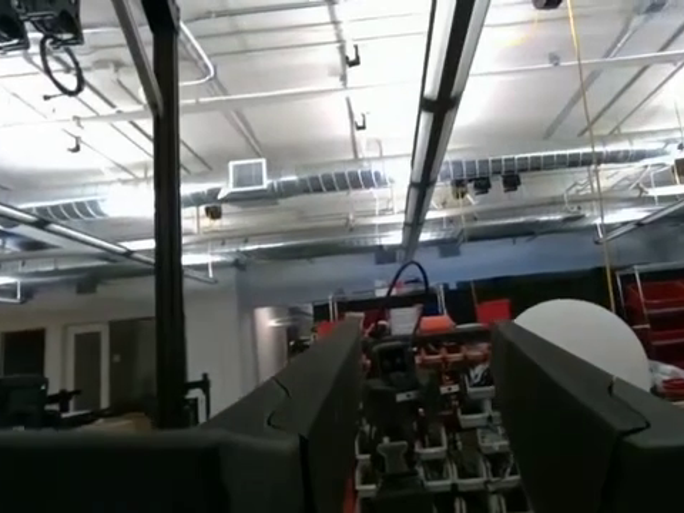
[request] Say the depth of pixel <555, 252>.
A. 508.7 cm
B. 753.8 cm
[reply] A
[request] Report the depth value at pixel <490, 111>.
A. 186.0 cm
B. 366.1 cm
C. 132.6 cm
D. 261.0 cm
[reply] B
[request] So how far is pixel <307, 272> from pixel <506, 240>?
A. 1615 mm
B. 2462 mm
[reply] B
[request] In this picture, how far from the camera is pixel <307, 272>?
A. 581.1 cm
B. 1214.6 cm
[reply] A
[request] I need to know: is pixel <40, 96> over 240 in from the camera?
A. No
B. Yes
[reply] A
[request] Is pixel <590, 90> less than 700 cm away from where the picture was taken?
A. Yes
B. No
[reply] A
